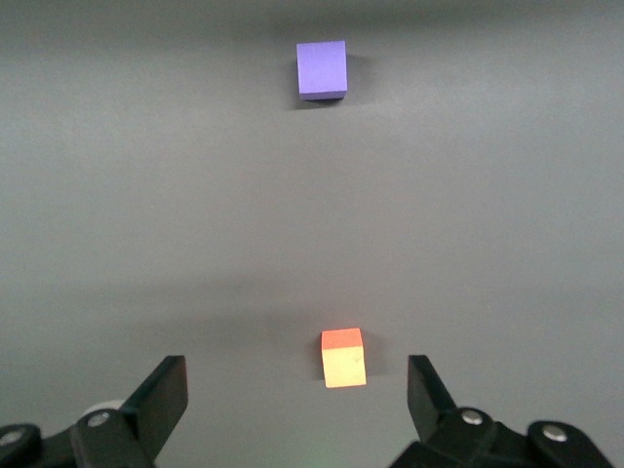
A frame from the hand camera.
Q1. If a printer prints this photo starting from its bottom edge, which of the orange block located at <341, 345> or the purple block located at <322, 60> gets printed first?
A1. the orange block

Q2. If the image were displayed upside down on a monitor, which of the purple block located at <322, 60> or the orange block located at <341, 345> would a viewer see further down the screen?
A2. the purple block

